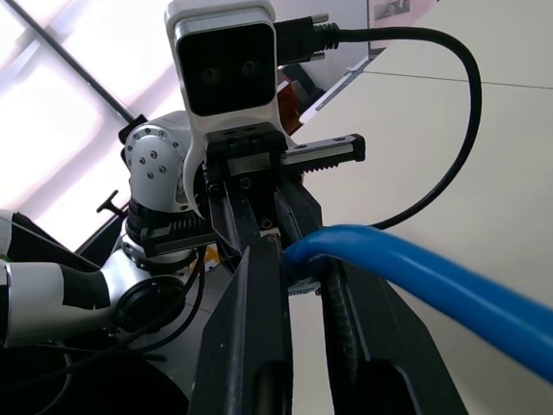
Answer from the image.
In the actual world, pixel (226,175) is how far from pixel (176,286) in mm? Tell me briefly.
It comes to 201 millimeters.

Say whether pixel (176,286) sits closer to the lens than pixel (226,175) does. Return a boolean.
False

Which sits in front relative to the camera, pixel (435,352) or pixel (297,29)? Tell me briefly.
Pixel (435,352), I think.

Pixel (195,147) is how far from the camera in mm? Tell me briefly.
It's roughly 176 millimeters from the lens.

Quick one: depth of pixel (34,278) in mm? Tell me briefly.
It's about 293 millimeters away.

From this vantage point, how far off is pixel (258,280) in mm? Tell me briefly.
73 millimeters, roughly.

